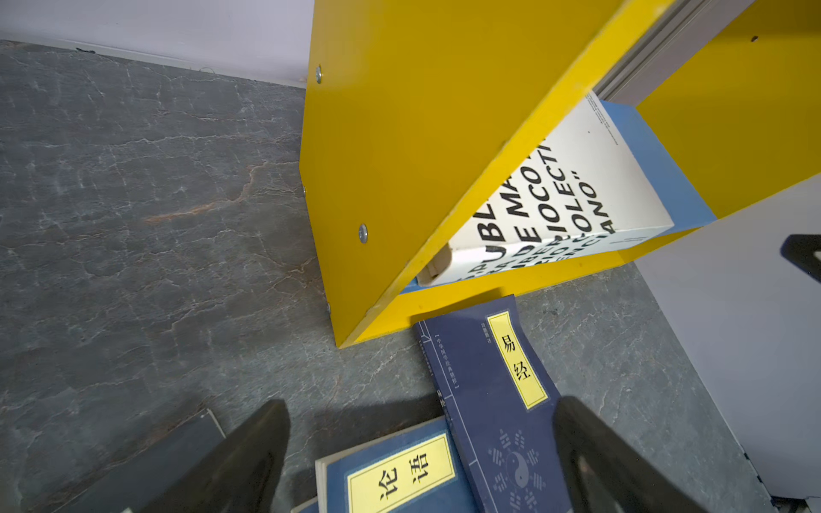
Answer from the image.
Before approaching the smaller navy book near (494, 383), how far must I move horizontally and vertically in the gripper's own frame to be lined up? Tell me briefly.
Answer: The gripper should go 8.2 cm right and 15.1 cm down.
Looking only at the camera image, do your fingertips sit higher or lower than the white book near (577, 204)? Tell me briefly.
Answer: The fingertips are lower in the camera image.
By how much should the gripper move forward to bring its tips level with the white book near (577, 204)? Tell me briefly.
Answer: Approx. 11.7 cm.
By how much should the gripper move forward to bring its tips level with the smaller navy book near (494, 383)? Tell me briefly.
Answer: Approx. 14.1 cm.
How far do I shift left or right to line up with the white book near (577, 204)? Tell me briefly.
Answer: 10.7 cm right or so.
